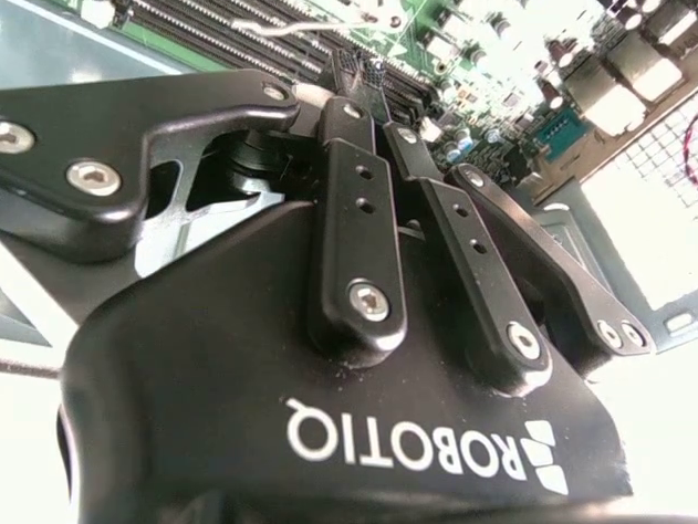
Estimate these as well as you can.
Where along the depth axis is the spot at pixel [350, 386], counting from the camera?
That's 0.07 meters.
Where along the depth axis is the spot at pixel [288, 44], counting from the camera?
That's 0.19 meters.
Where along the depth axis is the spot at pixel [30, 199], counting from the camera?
That's 0.07 meters.
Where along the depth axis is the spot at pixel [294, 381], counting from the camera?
That's 0.07 meters.
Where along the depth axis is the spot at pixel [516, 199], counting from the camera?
That's 0.24 meters.
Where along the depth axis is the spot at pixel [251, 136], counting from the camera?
That's 0.12 meters.
